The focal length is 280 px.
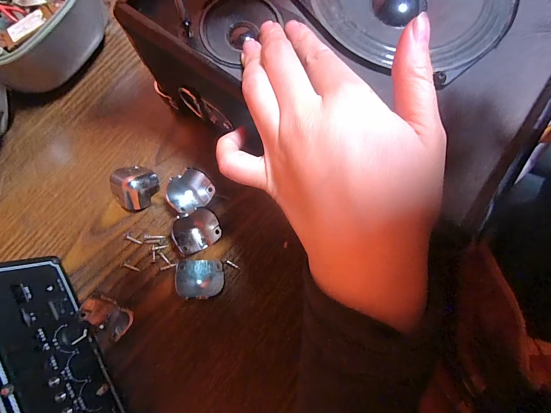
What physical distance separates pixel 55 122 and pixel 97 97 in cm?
4.2

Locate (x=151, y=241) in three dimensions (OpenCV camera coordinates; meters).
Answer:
(-0.101, 0.029, 0.225)

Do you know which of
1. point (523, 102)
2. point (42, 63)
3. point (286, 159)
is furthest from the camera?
point (42, 63)

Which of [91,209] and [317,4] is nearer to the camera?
[317,4]

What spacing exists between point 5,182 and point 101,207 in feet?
0.272

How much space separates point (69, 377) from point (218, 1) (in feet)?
0.830

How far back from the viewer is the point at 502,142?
0.509 feet

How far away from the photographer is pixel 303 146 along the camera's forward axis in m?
0.121

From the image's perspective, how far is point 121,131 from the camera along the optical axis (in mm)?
245

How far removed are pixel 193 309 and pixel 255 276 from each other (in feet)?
0.180

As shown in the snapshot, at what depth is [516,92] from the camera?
0.164 m

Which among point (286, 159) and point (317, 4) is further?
point (317, 4)

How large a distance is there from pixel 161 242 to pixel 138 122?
110 millimetres

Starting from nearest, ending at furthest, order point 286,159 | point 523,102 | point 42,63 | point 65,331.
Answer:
point 286,159, point 523,102, point 65,331, point 42,63

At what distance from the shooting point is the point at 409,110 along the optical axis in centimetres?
11.9

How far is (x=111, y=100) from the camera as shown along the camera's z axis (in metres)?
0.251

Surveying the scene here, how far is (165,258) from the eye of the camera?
223mm

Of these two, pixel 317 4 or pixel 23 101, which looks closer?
pixel 317 4

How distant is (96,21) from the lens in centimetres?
23.7

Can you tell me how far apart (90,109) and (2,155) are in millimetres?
81

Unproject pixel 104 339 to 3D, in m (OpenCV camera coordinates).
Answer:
(-0.126, 0.098, 0.204)

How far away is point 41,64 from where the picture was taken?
22.4 cm

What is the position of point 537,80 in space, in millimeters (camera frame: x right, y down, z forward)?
(154, -75, 164)
